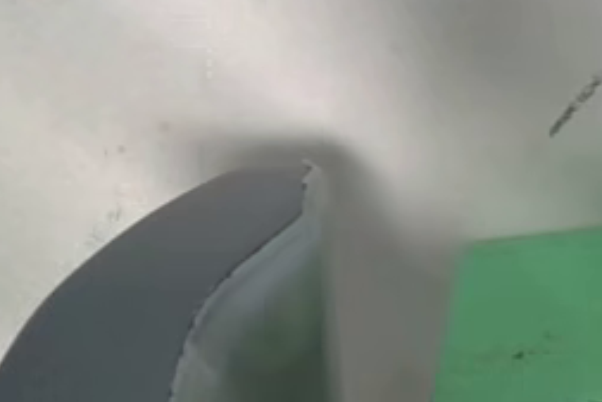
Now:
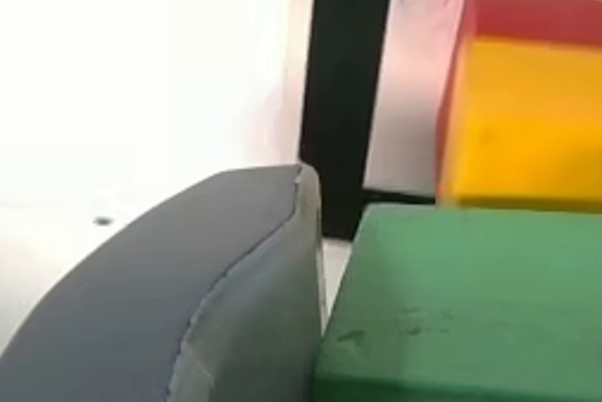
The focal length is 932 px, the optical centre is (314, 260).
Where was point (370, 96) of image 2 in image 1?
out of view
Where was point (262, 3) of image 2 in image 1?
out of view
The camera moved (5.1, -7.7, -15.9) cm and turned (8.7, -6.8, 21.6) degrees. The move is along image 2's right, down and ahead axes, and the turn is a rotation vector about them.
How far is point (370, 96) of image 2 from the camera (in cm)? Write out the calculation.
Match in image 1: out of view, so can't triangulate
Depth ~ 23.0 cm
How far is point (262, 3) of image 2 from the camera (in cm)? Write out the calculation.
Match in image 1: out of view, so can't triangulate
Depth ~ 22.1 cm
